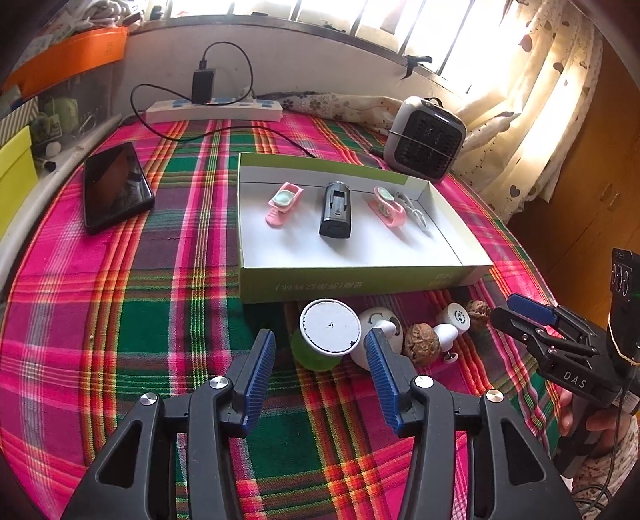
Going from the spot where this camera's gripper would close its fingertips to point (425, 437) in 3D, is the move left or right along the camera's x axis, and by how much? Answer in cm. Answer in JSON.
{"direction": "right", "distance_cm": 2.9}

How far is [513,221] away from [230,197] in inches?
44.86

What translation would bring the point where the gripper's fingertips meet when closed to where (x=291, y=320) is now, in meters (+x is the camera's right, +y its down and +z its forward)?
(-0.018, -0.003, 0.027)

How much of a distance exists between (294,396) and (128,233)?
18.0 cm

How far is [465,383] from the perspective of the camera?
0.158 metres

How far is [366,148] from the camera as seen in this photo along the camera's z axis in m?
0.409

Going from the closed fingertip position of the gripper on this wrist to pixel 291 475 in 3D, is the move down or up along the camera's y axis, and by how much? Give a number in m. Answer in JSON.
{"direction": "down", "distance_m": 0.073}

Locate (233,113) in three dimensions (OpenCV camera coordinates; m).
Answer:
(-0.150, -0.277, 0.348)

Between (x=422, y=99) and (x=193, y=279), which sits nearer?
(x=193, y=279)

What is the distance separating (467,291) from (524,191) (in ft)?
2.816

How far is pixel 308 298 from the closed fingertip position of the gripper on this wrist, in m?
0.038

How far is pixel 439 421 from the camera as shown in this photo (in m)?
0.056

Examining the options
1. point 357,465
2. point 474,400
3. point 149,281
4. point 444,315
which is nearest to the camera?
point 474,400

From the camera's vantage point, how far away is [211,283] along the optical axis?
0.156 meters

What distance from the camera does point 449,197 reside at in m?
0.378

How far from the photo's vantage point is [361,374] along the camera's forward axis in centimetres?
14.5

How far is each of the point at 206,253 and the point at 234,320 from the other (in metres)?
0.060

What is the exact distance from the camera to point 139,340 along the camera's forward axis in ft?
0.384

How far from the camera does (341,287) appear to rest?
0.535 ft

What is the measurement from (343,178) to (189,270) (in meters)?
0.188

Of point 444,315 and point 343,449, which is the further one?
point 444,315

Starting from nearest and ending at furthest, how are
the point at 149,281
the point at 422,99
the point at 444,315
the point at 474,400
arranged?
1. the point at 474,400
2. the point at 149,281
3. the point at 444,315
4. the point at 422,99

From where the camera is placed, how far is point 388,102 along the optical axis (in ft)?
1.458

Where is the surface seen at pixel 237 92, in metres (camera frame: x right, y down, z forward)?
(-0.180, -0.395, 0.414)

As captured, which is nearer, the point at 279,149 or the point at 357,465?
the point at 357,465

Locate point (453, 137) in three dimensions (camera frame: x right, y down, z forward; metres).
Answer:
(0.208, -0.212, 0.303)

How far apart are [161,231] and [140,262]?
0.114 feet
